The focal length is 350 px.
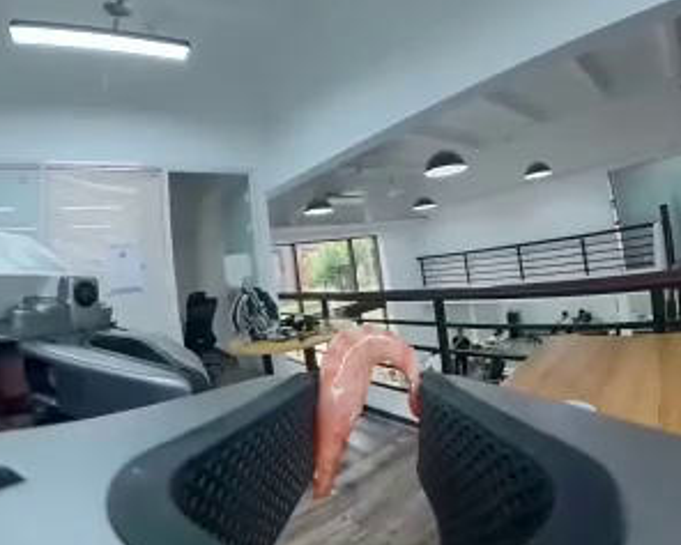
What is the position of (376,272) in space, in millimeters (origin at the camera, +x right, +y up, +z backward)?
(859, -11, -8444)

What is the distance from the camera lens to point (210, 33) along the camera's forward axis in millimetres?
2592

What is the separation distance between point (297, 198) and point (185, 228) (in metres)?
2.001

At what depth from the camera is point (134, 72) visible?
260.1 cm

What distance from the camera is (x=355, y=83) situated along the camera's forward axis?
2.247 m

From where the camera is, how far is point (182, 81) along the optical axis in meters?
2.859

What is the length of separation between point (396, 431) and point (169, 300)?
2.069 metres

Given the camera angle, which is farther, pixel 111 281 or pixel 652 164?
pixel 652 164

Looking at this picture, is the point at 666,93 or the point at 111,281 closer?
the point at 111,281

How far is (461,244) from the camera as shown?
25.191ft

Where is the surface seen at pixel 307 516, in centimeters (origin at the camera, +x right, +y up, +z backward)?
(-16.9, -115.7, -152.5)

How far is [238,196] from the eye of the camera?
138.80 inches

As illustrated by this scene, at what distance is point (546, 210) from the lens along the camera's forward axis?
19.640ft

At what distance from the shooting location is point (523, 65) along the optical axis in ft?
4.299

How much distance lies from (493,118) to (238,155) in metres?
4.107

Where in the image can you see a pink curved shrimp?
(350, 389)

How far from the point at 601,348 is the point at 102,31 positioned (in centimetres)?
292.0

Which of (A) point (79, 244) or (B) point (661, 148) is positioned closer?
(A) point (79, 244)
